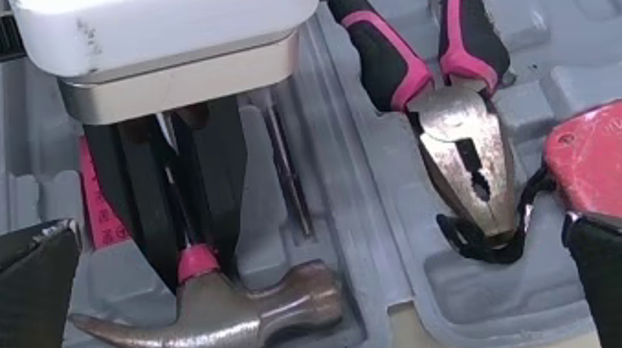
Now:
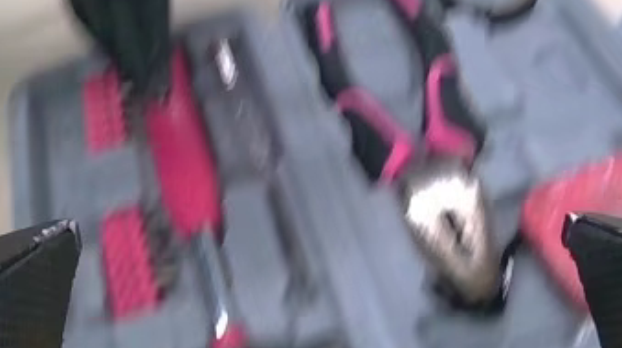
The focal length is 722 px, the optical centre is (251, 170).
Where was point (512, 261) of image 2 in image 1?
[533, 200]
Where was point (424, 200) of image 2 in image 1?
[436, 136]
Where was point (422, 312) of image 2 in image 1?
[433, 248]
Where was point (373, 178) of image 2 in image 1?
[381, 108]
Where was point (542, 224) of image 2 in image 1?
[566, 165]
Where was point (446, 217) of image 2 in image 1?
[460, 155]
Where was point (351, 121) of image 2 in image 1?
[359, 48]
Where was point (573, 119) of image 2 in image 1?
[605, 51]
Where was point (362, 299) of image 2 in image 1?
[367, 236]
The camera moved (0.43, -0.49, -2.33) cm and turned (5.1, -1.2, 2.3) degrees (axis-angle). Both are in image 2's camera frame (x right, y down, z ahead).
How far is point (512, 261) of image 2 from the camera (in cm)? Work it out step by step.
In image 1: (533, 200)
Lens distortion: small
Corrected for the turn = (533, 200) rotated by (-5.1, 1.2, -2.3) degrees = (555, 253)
Disparity in x = 555 - 512 = 43 px
Pixels from centre = 555 - 251 = 304 px
Depth = (focal length * move right - pixels from centre * move ahead) / disparity = (722 * 0.43 - 304 * (-2.33)) / 43 = (310.46 - (-708.32)) / 43 = 1018.78 / 43 = 23.7 cm
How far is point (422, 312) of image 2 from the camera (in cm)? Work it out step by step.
In image 1: (433, 248)
Lens distortion: small
Corrected for the turn = (433, 248) rotated by (-5.1, 1.2, -2.3) degrees = (456, 307)
Disparity in x = 456 - 422 = 34 px
Pixels from centre = 456 - 251 = 205 px
Depth = (focal length * move right - pixels from centre * move ahead) / disparity = (722 * 0.43 - 205 * (-2.33)) / 34 = (310.46 - (-477.65)) / 34 = 788.11 / 34 = 23.2 cm
